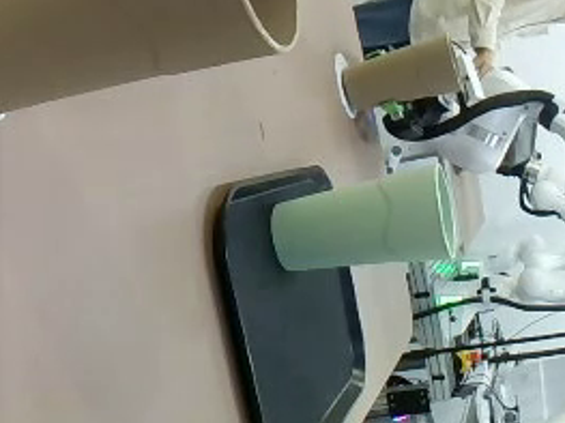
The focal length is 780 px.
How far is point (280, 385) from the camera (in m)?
0.676
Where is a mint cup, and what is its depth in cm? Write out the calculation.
Pixel: (387, 220)
Opposite edges: (360, 185), (367, 262)
Size in the image = √((367 − 360)² + (262 − 185)²) = 77 px
Physical size ≈ 6.8 cm
Distance from the camera = focal length × physical size ÷ size in the image = 780 × 6.8 ÷ 77 = 68.9 cm
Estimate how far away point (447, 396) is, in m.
2.867
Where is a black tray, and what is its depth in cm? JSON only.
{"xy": [293, 318], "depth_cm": 73.2}
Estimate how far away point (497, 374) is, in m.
2.901
